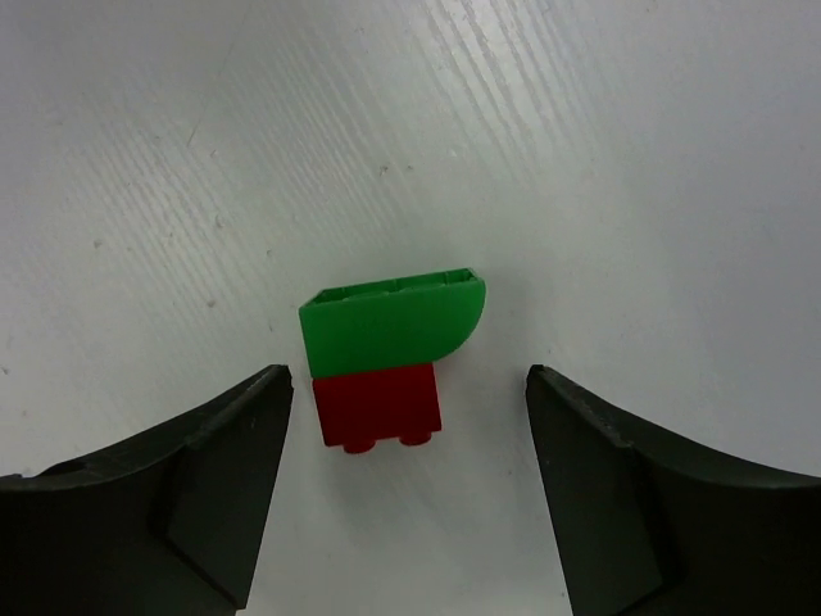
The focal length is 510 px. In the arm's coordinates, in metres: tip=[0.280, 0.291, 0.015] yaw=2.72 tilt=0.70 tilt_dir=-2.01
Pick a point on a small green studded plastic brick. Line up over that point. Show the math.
Small green studded plastic brick: at (414, 320)
Spot straight below the gripper: (406, 376)
Gap right in the picture ~ 0.003 m
Gap up in the picture ~ 0.021 m
Picture right, in the arm's axes = (cos(yaw), sin(yaw)) = (cos(2.72), sin(2.72)) = (-0.912, 0.409)
Picture up, in the arm's axes = (-sin(yaw), cos(yaw)) = (-0.409, -0.912)
Move = gap right * picture right + gap up * picture up = 0.003 * (-0.912, 0.409) + 0.021 * (-0.409, -0.912) = (-0.011, -0.018) m
New position = tip + move = (0.280, 0.291) + (-0.011, -0.018) = (0.269, 0.273) m
Length of the move = sqrt((-0.011)**2 + (-0.018)**2) = 0.021 m
Lined up already (within 0.02 m)? 0.021 >= 0.02, so no
